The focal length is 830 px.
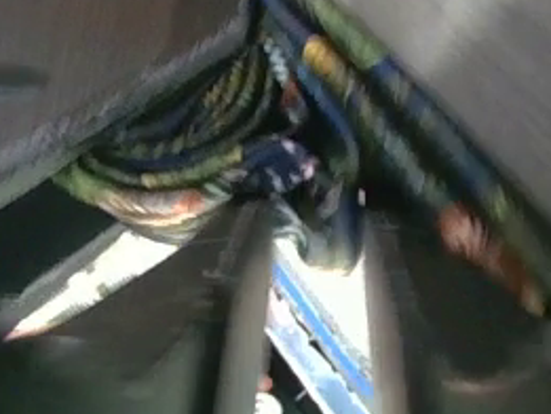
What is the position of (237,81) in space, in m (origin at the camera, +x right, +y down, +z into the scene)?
(-0.006, -0.020, 0.133)

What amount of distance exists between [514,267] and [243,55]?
0.057m

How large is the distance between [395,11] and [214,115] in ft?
0.131

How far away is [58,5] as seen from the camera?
132 millimetres

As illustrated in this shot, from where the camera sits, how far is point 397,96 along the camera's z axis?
0.114 m

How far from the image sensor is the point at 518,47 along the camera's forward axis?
0.083 m

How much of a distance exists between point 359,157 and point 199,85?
0.030m

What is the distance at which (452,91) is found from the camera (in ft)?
0.342

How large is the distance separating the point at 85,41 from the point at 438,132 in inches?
2.28

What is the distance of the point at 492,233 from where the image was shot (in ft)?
0.348

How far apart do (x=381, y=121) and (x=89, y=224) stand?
7.3 centimetres

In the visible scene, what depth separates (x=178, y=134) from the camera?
0.134 meters

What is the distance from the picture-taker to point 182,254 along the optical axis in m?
0.106

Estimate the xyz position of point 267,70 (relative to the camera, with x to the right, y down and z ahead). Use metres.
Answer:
(-0.001, -0.022, 0.133)

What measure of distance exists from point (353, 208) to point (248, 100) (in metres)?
0.024

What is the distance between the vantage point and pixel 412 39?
10.4 cm

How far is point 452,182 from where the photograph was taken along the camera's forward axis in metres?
0.110

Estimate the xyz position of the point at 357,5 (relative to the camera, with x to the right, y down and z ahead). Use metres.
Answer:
(0.012, -0.029, 0.114)
